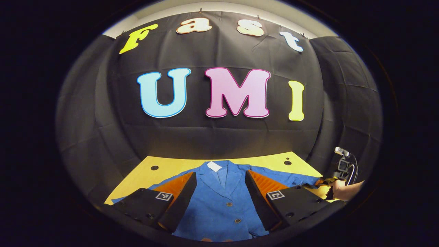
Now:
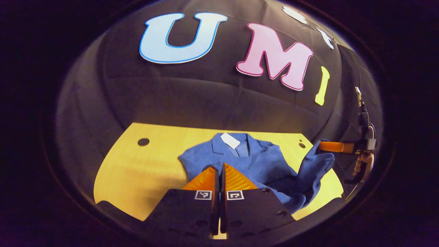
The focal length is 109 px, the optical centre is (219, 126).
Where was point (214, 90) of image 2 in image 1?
[195, 132]
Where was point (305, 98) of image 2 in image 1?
[278, 119]
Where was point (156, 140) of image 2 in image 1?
[163, 167]
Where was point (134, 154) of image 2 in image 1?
[146, 176]
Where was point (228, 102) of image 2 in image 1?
[207, 139]
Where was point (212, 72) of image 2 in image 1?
[190, 121]
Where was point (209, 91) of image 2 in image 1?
[191, 133]
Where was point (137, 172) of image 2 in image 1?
[146, 183]
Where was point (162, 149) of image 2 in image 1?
[166, 172]
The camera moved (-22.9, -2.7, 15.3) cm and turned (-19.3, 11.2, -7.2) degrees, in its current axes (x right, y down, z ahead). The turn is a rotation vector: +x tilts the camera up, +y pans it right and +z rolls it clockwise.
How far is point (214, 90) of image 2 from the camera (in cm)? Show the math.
Same point in image 1: (195, 132)
Lens distortion: too large to triangulate
Depth ≈ 40.2 cm
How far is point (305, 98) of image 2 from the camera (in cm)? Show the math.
Same point in image 1: (278, 119)
Lens distortion: too large to triangulate
Depth ≈ 47.2 cm
